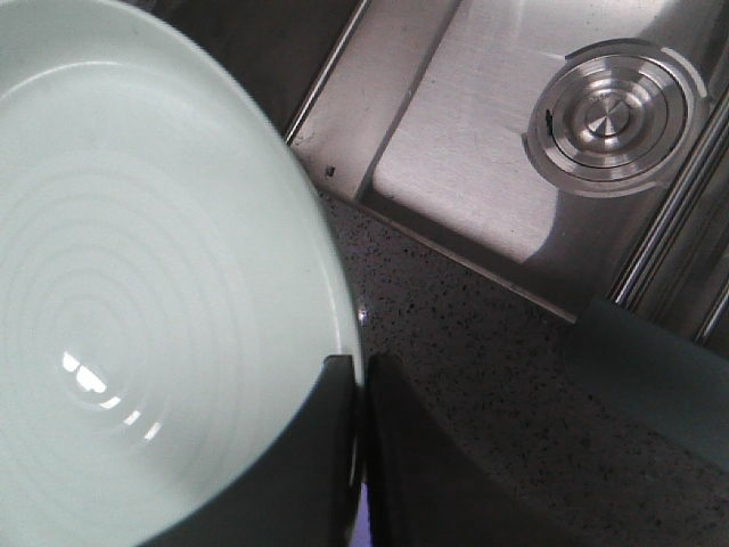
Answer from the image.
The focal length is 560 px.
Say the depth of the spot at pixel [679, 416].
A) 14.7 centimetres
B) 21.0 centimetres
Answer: B
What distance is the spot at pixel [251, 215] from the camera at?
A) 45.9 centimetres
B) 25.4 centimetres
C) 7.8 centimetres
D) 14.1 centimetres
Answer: D
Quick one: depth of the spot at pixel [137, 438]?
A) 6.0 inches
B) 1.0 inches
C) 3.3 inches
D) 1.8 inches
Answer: A
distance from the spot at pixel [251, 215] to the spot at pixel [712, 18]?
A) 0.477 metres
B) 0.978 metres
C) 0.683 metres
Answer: A
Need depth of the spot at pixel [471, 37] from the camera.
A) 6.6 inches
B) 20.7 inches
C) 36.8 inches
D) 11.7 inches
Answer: B
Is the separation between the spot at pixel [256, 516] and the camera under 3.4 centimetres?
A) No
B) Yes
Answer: A
